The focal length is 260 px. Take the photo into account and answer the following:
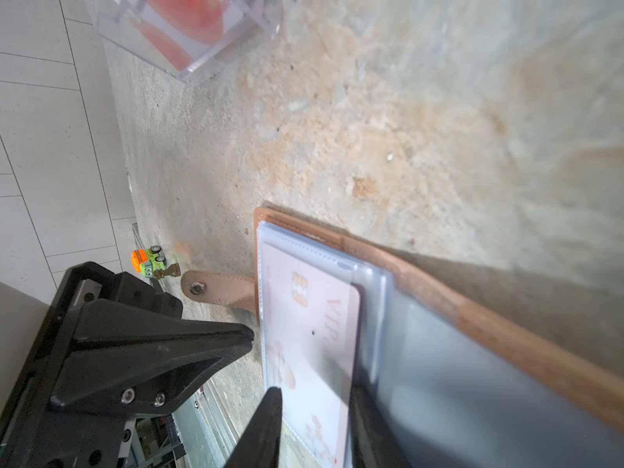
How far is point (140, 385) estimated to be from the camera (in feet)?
0.472

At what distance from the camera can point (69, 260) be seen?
1.934ft

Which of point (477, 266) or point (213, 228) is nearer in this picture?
point (477, 266)

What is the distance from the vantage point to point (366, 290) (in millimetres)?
83

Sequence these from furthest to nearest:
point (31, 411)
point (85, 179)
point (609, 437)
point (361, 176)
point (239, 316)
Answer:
point (85, 179) → point (239, 316) → point (31, 411) → point (361, 176) → point (609, 437)

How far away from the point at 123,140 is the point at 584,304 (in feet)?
1.999

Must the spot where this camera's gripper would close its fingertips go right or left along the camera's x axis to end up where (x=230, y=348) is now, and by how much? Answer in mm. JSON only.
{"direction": "left", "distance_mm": 48}

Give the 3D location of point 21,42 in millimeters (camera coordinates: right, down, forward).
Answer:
(-474, -292, 449)

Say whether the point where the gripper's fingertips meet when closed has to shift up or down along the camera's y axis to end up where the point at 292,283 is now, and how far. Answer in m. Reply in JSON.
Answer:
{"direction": "up", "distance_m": 0.035}

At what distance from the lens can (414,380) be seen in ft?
0.252

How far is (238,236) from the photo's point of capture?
164mm

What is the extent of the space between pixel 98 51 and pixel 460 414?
2.328ft

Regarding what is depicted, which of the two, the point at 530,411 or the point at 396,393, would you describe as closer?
the point at 530,411

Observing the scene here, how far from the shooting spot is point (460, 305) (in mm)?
64

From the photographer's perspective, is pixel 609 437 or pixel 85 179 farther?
pixel 85 179

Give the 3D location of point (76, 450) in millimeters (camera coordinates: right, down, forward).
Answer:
(-109, 94, 117)

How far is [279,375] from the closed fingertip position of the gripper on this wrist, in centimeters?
5.4

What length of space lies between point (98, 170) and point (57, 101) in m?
0.123

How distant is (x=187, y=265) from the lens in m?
0.283

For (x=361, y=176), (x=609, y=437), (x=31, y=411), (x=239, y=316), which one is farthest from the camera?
(x=239, y=316)

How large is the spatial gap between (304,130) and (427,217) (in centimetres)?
5.5

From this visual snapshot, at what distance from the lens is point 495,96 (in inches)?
2.08

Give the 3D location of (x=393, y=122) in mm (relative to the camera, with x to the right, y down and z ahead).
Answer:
(21, -27, 71)

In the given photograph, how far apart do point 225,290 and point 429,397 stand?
0.116 metres

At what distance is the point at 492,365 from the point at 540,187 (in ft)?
0.127

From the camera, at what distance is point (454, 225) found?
0.062m

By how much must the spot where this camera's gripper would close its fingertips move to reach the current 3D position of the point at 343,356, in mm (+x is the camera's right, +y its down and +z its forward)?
(10, -14, 1)
